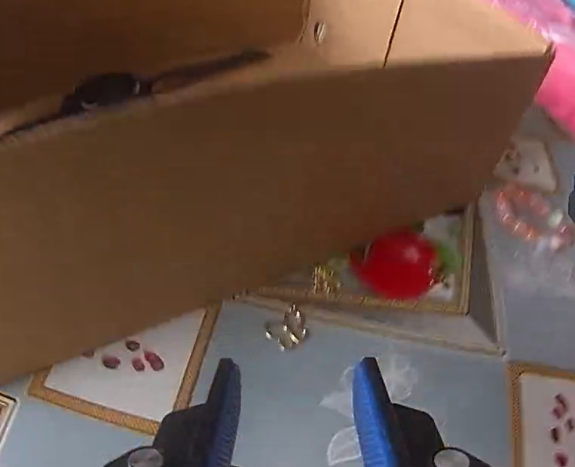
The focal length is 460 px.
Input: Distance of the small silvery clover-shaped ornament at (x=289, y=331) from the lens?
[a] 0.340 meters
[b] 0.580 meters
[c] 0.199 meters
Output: c
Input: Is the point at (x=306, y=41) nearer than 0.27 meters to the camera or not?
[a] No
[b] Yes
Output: a
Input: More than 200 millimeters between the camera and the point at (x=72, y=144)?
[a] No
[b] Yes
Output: a
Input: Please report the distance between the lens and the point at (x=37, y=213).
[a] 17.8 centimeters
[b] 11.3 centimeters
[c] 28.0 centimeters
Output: b
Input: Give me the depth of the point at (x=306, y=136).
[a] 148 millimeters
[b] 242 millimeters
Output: a
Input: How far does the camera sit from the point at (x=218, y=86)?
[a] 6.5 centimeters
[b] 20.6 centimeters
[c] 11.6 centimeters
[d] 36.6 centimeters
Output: c
